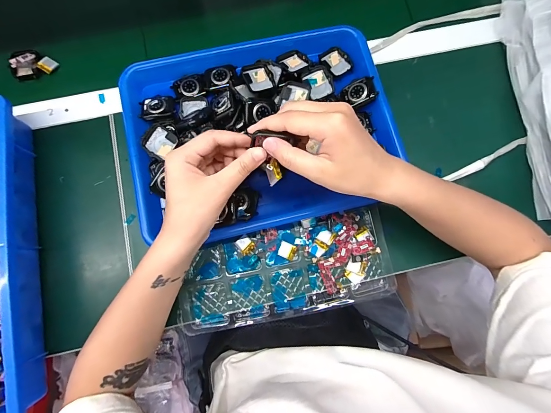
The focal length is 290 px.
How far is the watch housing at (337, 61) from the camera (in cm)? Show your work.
Edges: (325, 51), (346, 72)
Actual size ≈ 4.1 cm
Size in pixels = √((346 − 325)² + (72 − 51)²) = 30 px
Depth = focal length × actual size ÷ size in pixels = 290 × 4.1 ÷ 30 = 39.6 cm
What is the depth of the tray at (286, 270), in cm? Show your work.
Edges: (178, 296), (387, 250)
Actual size ≈ 26.4 cm
Size in pixels = √((387 − 178)² + (296 − 250)²) = 214 px
Depth = focal length × actual size ÷ size in pixels = 290 × 26.4 ÷ 214 = 35.8 cm
